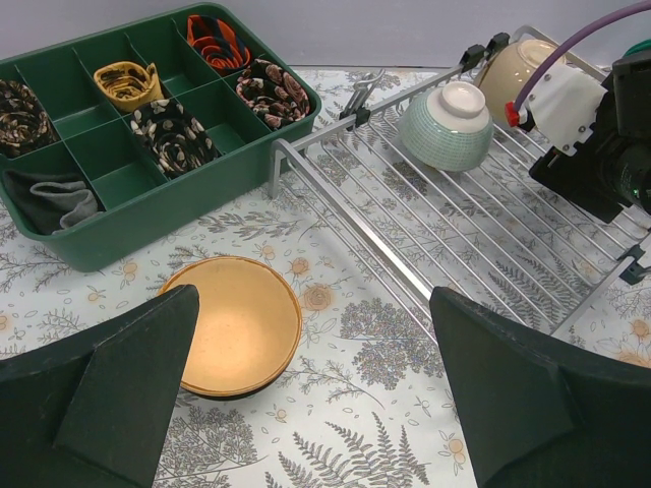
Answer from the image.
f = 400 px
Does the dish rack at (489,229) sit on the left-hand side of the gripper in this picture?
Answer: no
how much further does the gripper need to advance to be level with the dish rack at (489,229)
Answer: The axial distance from the jaws to the dish rack at (489,229) is 23.8 centimeters.
